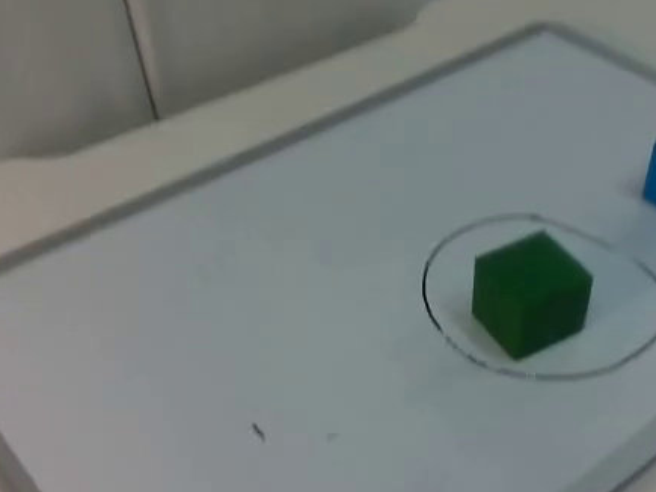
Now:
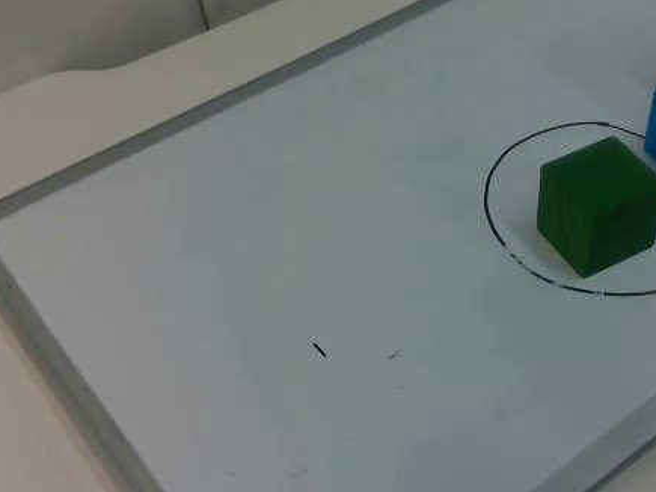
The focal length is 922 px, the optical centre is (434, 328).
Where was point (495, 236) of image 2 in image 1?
[432, 321]
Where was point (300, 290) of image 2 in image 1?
[240, 374]
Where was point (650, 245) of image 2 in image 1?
[579, 330]
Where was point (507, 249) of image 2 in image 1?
[443, 334]
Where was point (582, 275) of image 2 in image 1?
[515, 359]
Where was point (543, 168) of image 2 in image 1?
[477, 259]
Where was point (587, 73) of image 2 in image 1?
[519, 169]
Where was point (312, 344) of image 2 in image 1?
[251, 426]
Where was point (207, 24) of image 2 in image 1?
[156, 115]
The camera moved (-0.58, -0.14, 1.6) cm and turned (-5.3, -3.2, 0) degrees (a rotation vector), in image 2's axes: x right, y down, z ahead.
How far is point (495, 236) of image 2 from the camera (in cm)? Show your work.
Same point in image 1: (432, 321)
Lens distortion: small
Corrected for the turn = (432, 321) rotated by (5.3, 3.2, 0) degrees = (484, 235)
Disparity in x = 484 - 495 = -11 px
Pixels from centre = 484 - 434 = 50 px
Depth = (focal length × move right - pixels from centre × move ahead) / disparity = (922 × (-0.58) - 50 × 1.6) / (-11) = (-534.76 - 80) / (-11) = -614.76 / (-11) = 55.9 cm
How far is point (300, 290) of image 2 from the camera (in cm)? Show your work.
Same point in image 1: (240, 374)
Lens distortion: small
Corrected for the turn = (240, 374) rotated by (5.3, 3.2, 0) degrees = (293, 289)
Disparity in x = 293 - 300 = -7 px, too small to triangulate
Depth ≈ 53.3 cm
